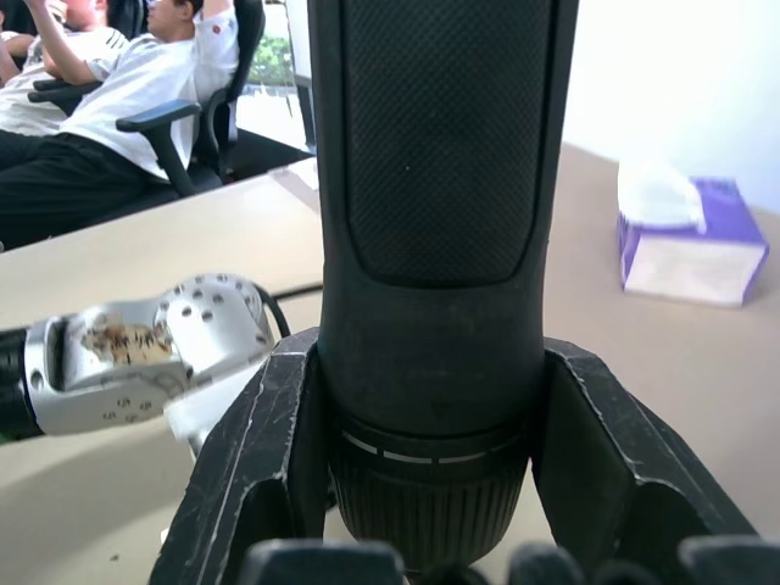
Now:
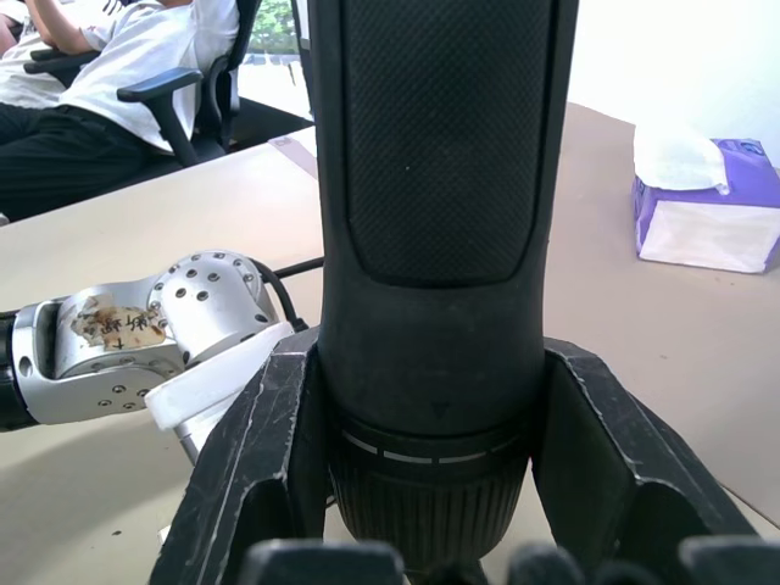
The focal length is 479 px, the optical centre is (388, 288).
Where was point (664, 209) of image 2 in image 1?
[647, 244]
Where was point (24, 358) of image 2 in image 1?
[36, 372]
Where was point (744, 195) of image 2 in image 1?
[720, 233]
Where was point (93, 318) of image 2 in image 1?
[102, 334]
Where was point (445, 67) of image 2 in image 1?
on the gripper
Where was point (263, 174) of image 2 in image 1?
[263, 204]
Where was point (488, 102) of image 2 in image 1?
on the gripper
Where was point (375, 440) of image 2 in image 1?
on the gripper
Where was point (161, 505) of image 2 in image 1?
[160, 525]
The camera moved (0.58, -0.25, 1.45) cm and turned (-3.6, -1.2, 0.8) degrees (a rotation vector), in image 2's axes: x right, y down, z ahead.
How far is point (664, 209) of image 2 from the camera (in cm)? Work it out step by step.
Same point in image 1: (647, 244)
Lens distortion: small
Corrected for the turn = (647, 244) rotated by (3.6, 1.2, -0.8) degrees = (661, 209)
Parallax in x = 661 - 664 = -3 px, too small to triangulate
Estimated depth ≈ 36.8 cm
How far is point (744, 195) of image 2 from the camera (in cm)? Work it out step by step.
Same point in image 1: (720, 233)
Lens distortion: too large to triangulate
Estimated depth ≈ 36.3 cm
